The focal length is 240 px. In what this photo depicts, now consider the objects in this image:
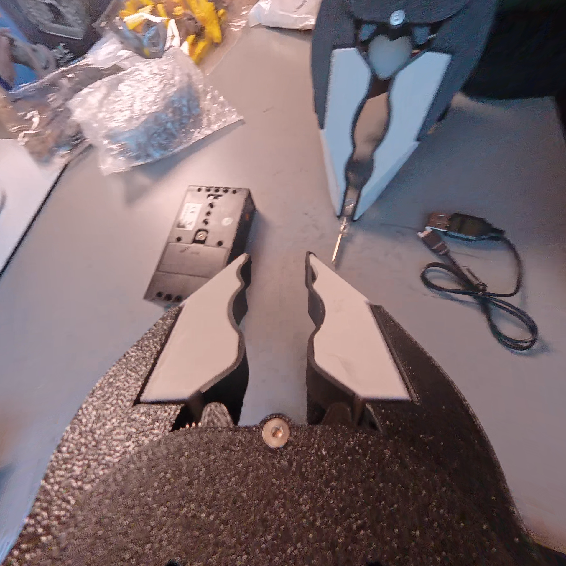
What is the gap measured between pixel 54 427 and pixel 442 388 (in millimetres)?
243

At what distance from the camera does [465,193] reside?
194 millimetres

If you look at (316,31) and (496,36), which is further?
(496,36)

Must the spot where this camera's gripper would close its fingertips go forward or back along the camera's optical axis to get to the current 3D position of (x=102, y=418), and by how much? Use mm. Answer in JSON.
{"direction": "back", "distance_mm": 95}

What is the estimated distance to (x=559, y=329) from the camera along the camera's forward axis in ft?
0.493

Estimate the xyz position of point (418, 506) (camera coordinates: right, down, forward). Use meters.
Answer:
(0.024, 0.040, 0.042)

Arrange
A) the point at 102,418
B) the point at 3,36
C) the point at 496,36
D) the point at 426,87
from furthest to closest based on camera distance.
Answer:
the point at 3,36 > the point at 496,36 > the point at 426,87 > the point at 102,418

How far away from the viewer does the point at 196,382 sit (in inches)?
2.61

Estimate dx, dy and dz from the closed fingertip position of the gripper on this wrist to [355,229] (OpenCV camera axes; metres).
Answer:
(0.060, -0.030, 0.043)

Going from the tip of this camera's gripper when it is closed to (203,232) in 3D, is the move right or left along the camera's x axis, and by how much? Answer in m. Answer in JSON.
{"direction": "left", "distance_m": 0.062}

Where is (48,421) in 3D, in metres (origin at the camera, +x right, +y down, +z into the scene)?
(-0.170, 0.100, 0.172)

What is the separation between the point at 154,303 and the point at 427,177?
0.248m

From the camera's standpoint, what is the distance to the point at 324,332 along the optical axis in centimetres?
8.3

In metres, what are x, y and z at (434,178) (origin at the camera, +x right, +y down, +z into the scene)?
(0.129, -0.089, 0.203)

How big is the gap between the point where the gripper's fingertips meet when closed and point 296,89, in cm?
23.7

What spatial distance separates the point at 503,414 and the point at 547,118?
254 millimetres

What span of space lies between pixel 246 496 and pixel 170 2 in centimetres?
50.3

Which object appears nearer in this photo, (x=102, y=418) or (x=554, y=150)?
(x=102, y=418)

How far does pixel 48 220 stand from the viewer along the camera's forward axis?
0.246 metres

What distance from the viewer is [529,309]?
0.157 metres

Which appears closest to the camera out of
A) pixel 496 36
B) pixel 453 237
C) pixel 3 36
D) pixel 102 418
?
pixel 102 418

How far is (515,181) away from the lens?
0.628 feet

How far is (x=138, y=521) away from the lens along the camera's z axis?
4.0 centimetres

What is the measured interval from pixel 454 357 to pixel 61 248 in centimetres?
34.4

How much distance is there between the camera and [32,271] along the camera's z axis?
22.4cm

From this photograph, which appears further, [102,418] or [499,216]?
[499,216]

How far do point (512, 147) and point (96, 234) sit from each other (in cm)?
38.4
